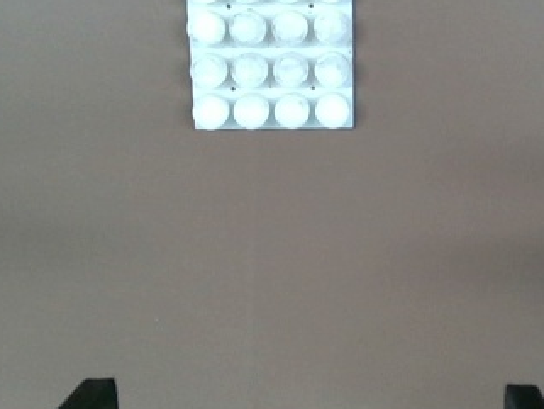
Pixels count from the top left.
**From where this photo was taken, how far away is point column 44, row 145?
A. 28.1 cm
B. 56.2 cm**
B. 56.2 cm

**Let me know the depth of point column 55, row 4.
A. 33.6 cm
B. 52.7 cm**
B. 52.7 cm

**So how far away from us is point column 31, row 238 in this picture?
A. 58.8 cm
B. 32.4 cm
C. 17.9 cm**
A. 58.8 cm

**What distance separates point column 529, row 219 from the camera?
A. 52.8 cm
B. 33.3 cm
C. 83.6 cm**
A. 52.8 cm

**What is the distance between the camera and point column 273, row 369?
A. 59.7 cm
B. 104.7 cm**
A. 59.7 cm

**What is the distance between point column 427, row 177 and point column 31, row 238, measured point to point?
A. 15.7 cm
B. 33.8 cm**
B. 33.8 cm

